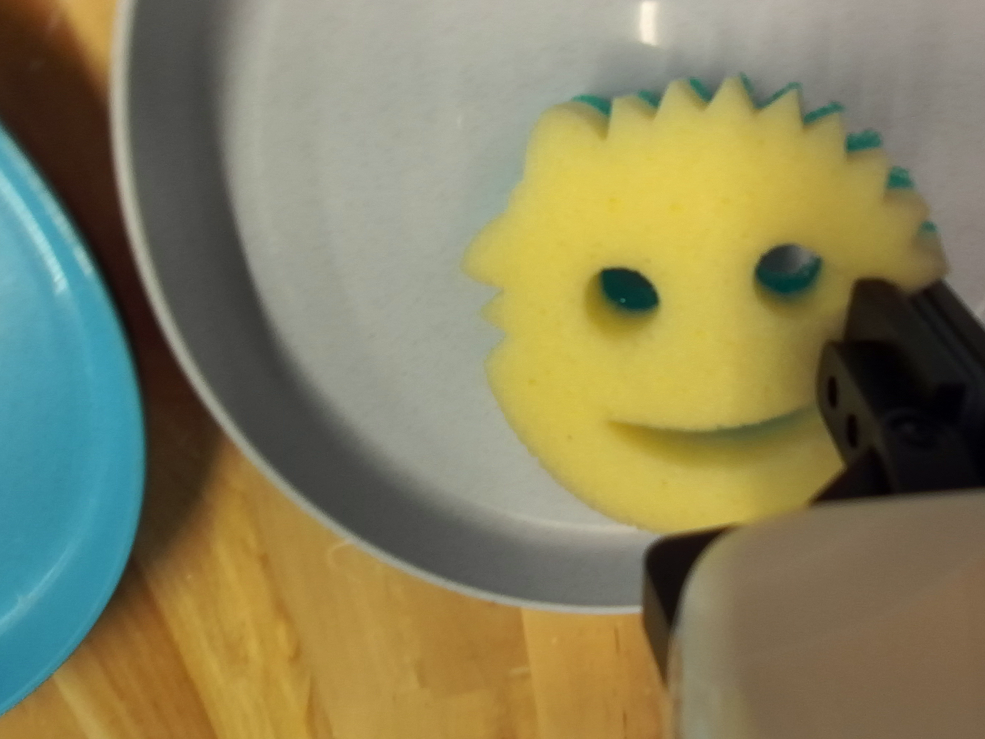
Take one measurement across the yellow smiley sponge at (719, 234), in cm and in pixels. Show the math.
Actual span ≈ 9.9 cm
Endpoints: (580, 499), (798, 85)
Apparent span = √((798 - 580)² + (499 - 85)²) = 468 px
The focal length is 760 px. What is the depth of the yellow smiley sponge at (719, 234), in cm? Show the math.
Distance from the camera = focal length × actual span / apparent span = 760 × 9.9 / 468 = 16.1 cm
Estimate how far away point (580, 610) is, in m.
0.23
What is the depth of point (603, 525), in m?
0.24
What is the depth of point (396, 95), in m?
0.17
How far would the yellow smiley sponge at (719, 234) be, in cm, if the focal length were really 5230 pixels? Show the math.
Distance from the camera = focal length × actual span / apparent span = 5230 × 9.9 / 468 = 110.6 cm
